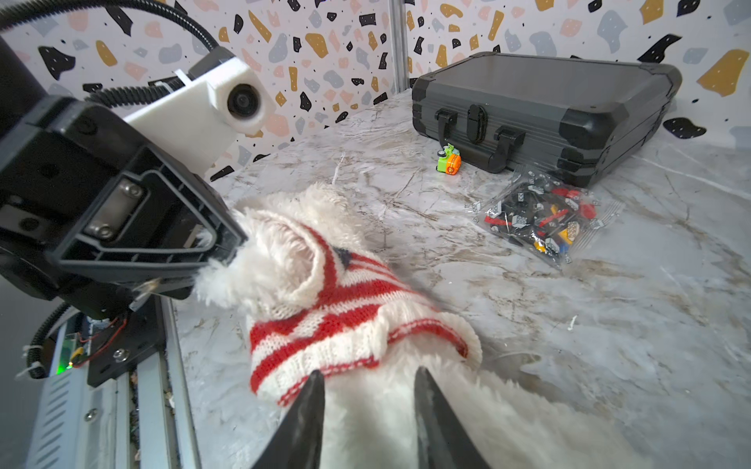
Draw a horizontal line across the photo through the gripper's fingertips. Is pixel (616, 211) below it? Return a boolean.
false
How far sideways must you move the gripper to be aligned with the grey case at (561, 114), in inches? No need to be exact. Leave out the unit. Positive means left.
-9
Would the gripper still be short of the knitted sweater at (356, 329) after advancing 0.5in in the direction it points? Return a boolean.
true
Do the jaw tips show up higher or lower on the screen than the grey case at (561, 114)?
lower
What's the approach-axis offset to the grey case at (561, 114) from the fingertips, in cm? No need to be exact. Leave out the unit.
28
